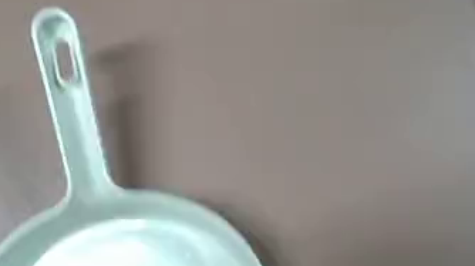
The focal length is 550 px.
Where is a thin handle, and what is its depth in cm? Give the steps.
Location: (53, 29)
Endpoints: (51, 7), (91, 196)
Apparent span = √((91 - 51)² + (196 - 7)²) = 193 px
Physical span ≈ 13.1 cm
Distance = focal length × physical span / apparent span = 550 × 13.1 / 193 = 37.3 cm
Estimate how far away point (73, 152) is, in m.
0.380
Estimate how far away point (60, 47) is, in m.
0.447
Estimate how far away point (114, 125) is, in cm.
44.7
